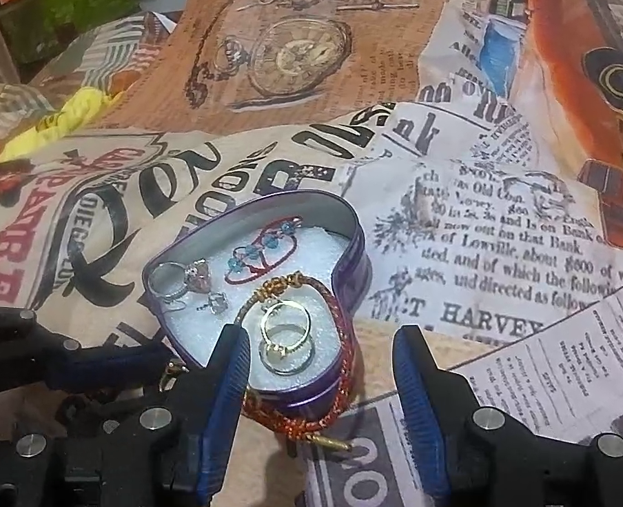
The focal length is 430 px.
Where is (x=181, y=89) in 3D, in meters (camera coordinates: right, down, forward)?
(-0.164, -0.205, 0.491)

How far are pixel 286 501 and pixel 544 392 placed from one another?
0.110 metres

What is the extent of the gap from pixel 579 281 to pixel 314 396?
0.138 metres

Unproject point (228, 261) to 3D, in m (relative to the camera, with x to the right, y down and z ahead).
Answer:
(-0.038, 0.004, 0.192)

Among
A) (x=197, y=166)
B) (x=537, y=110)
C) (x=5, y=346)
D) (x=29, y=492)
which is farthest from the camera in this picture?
(x=537, y=110)

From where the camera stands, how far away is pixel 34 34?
1177 mm

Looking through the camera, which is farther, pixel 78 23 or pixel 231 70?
pixel 78 23

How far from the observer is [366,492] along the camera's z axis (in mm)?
137

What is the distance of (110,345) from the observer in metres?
0.165

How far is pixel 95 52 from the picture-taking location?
886mm

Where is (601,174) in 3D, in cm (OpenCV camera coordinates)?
(28.8, -7.5, 34.7)

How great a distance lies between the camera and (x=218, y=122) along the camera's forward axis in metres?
0.444

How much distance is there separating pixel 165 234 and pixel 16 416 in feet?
0.420

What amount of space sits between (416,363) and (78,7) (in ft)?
5.382

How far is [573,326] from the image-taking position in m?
0.165

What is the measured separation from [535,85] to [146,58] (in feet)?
2.636

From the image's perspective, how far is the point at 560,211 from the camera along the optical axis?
0.206 metres

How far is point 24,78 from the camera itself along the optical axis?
1392 mm

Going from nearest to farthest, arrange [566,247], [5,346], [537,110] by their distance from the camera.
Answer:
1. [5,346]
2. [566,247]
3. [537,110]

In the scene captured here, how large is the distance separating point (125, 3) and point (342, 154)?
5.387 feet

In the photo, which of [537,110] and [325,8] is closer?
[537,110]

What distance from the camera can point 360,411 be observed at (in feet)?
0.528

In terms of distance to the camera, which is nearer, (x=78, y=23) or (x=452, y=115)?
(x=452, y=115)
